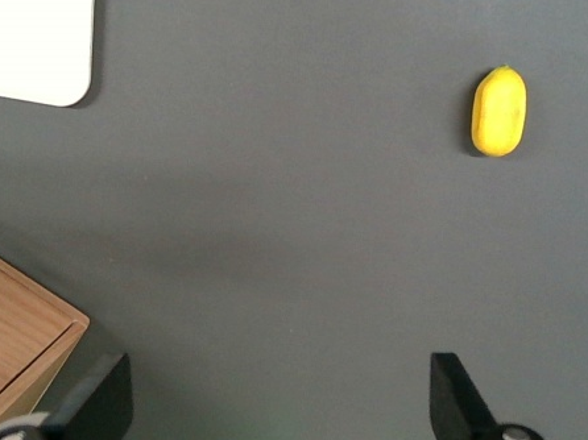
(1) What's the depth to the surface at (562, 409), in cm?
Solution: 60.4
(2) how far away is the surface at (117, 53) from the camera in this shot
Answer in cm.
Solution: 51.9
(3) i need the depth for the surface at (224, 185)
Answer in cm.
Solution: 55.3
